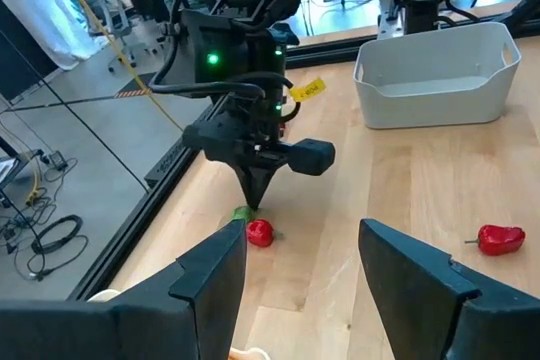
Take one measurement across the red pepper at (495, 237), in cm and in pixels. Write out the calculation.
Physical size ≈ 2.6 cm
Edges: (494, 255), (497, 226)
Apparent size = √((497 - 494)² + (255 - 226)²) = 29 px
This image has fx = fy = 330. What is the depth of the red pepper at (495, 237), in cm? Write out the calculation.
Depth = focal length × physical size / apparent size = 330 × 2.6 / 29 = 29.6 cm
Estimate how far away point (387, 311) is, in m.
0.09
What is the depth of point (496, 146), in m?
0.39
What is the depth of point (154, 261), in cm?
40.9
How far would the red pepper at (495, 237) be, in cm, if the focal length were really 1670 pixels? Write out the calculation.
Depth = focal length × physical size / apparent size = 1670 × 2.6 / 29 = 149.7 cm
